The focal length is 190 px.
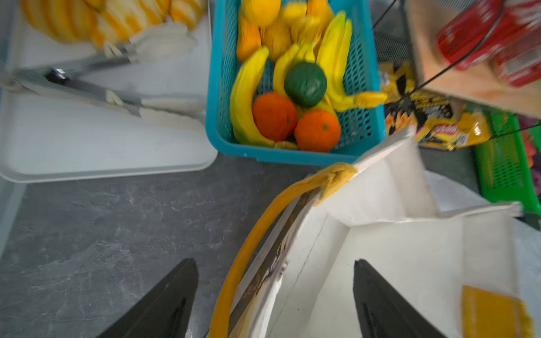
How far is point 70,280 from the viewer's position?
23.8 cm

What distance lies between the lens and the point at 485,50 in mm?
230

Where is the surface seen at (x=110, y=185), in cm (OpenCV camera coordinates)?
(-23.5, 3.0, 27.0)

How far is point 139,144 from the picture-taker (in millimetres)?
289

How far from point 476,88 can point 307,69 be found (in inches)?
10.02

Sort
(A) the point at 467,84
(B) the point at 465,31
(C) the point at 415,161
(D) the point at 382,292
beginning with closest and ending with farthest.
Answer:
1. (D) the point at 382,292
2. (C) the point at 415,161
3. (B) the point at 465,31
4. (A) the point at 467,84

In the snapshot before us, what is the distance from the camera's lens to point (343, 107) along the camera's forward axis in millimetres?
321

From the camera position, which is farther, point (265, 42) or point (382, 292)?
point (265, 42)

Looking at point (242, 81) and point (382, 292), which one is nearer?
point (382, 292)

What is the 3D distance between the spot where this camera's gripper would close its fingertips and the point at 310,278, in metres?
0.268

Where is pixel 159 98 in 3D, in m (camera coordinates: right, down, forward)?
(-0.173, -0.091, 0.285)

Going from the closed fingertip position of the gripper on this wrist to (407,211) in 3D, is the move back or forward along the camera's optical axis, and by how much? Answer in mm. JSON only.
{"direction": "forward", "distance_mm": 77}

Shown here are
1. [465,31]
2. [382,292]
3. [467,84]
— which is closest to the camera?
[382,292]

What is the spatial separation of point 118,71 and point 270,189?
0.997ft

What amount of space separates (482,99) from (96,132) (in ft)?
1.884

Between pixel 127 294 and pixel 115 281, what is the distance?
0.023 metres

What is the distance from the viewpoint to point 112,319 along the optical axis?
0.240 meters

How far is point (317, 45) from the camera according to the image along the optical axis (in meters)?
0.345

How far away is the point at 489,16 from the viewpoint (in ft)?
0.702

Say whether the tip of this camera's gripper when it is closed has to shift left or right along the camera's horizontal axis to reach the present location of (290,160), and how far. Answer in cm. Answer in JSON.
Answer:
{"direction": "right", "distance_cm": 2.2}

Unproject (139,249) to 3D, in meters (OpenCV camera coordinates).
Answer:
(-0.188, 0.113, 0.264)

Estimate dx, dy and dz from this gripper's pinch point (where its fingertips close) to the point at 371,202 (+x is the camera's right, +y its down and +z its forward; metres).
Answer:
(0.103, -0.012, 0.105)

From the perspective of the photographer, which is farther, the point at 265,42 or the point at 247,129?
the point at 265,42

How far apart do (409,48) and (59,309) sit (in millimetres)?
563

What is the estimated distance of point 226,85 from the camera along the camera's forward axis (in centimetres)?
28.4

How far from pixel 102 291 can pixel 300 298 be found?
27.7 cm

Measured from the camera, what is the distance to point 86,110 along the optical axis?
0.279m
